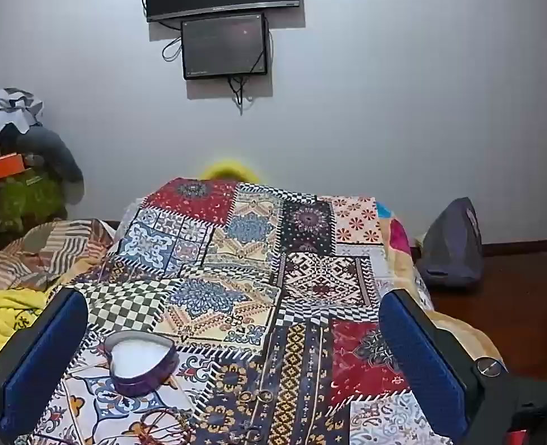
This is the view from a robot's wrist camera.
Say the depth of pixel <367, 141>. 1.60m
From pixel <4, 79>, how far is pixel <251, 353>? 2.24m
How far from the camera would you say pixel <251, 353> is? 0.45m
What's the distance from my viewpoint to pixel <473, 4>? 1.27m
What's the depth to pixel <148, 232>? 0.83m
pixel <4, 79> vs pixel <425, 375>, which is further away pixel <4, 79>
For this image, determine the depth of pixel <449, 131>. 1.54m
